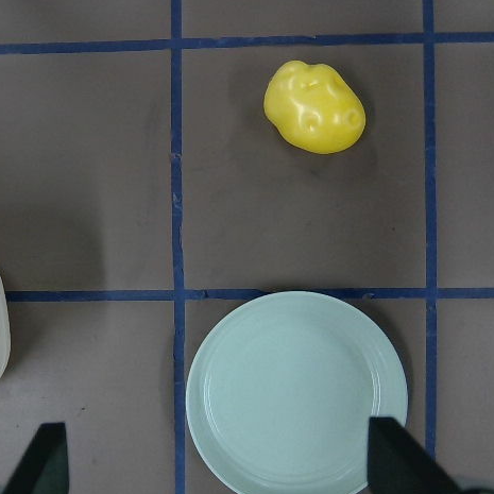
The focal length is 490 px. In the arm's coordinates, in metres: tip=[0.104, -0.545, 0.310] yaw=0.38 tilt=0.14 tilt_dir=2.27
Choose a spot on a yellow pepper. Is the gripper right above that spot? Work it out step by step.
Yellow pepper: pixel (310, 103)
Going straight down, the gripper lands at: (206, 325)
Error right in the image: about 0.093 m
Error up in the image: about 0.197 m
Image right, in the arm's axes = (cos(yaw), sin(yaw)) = (cos(0.38), sin(0.38)) = (0.929, 0.371)
Image up, in the arm's axes = (-sin(yaw), cos(yaw)) = (-0.371, 0.929)
Move = error right * image right + error up * image up = 0.093 * (0.929, 0.371) + 0.197 * (-0.371, 0.929) = (0.013, 0.218) m
Target = tip + move = (0.104, -0.545) + (0.013, 0.218) = (0.117, -0.327) m
Distance to move = sqrt(0.013^2 + 0.218^2) = 0.218 m
Lined up (within 0.02 m)? 0.218 >= 0.02, so no
